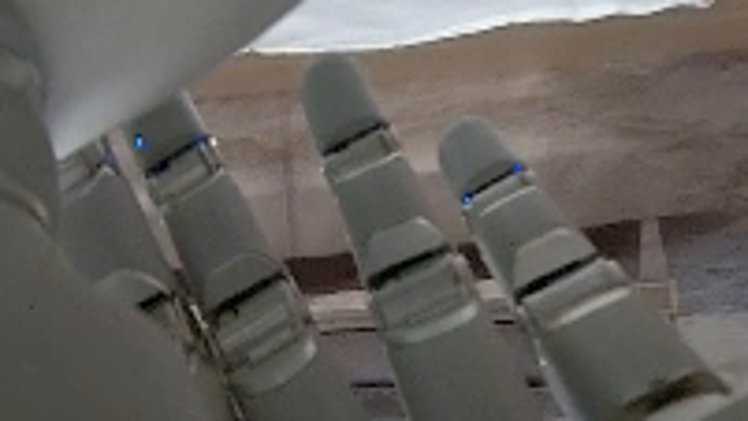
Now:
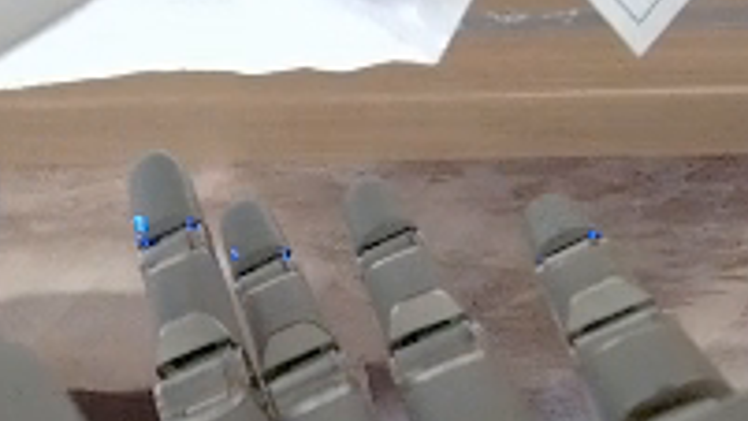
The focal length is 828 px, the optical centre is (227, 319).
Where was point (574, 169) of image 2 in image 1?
out of view
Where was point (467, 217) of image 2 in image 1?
out of view
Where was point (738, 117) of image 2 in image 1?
out of view
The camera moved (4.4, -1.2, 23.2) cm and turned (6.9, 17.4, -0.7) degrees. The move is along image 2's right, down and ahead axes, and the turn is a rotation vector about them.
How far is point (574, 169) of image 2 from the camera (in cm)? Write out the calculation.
In image 1: out of view, so can't triangulate
Estimated depth: about 52.1 cm
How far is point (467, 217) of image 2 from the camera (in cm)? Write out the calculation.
In image 1: out of view, so can't triangulate
Estimated depth: about 52.1 cm
